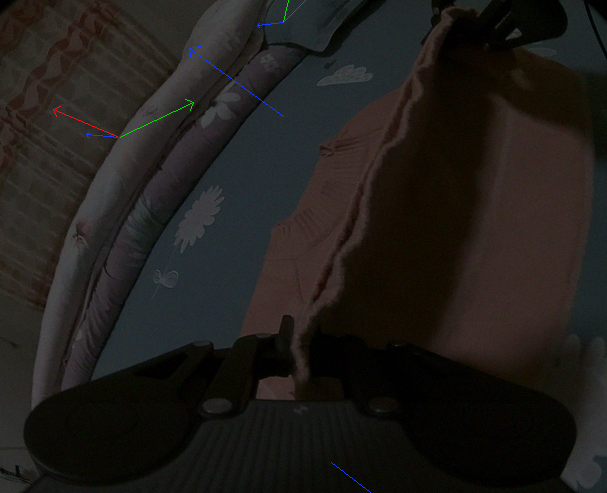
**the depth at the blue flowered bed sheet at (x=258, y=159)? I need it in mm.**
476

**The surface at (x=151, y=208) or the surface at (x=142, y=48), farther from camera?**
surface at (x=142, y=48)

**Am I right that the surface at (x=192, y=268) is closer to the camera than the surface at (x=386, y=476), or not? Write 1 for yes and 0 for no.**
0

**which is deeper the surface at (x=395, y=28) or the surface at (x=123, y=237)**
surface at (x=123, y=237)

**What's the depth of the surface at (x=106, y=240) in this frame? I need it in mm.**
551

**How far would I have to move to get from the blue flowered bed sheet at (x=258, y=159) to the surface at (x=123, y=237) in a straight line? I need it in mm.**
372

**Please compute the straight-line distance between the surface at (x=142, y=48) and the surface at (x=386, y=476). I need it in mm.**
2355

